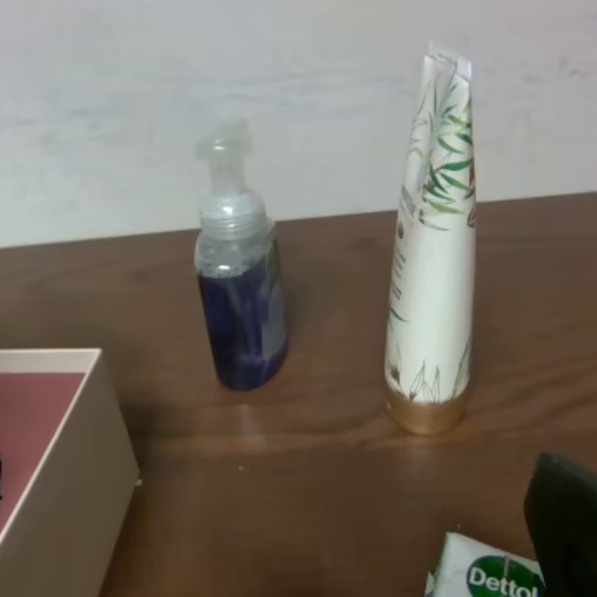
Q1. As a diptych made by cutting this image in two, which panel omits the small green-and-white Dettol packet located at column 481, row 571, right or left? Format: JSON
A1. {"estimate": "left"}

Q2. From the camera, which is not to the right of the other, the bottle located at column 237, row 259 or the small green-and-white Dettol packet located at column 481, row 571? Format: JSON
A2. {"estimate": "the bottle"}

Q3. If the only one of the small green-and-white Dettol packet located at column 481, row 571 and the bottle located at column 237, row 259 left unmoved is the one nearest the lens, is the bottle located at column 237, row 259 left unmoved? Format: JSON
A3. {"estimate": "no"}

